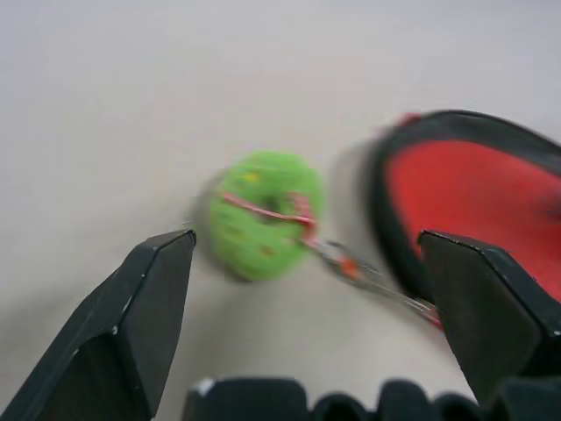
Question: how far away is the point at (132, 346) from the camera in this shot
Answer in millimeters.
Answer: 62

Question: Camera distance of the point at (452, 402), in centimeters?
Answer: 6

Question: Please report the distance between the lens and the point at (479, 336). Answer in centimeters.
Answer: 7

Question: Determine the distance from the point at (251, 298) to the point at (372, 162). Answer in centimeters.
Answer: 11

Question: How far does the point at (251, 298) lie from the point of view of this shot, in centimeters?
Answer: 15

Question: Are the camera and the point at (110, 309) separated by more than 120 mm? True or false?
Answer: False

